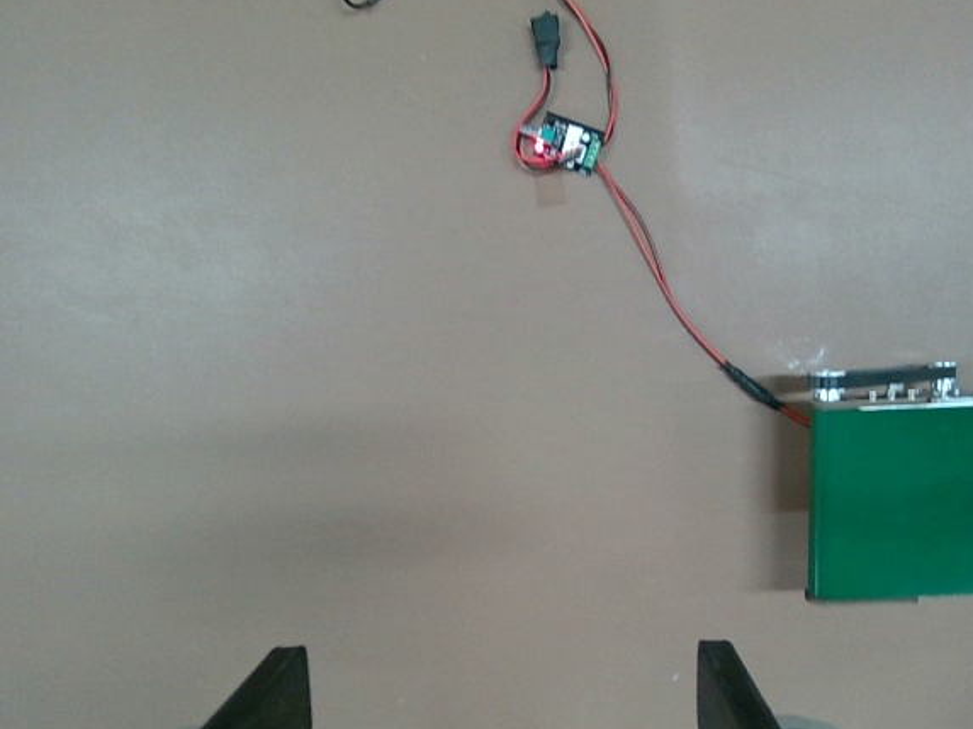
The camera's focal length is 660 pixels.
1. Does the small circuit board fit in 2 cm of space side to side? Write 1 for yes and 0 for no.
0
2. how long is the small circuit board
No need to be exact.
About 5 cm.
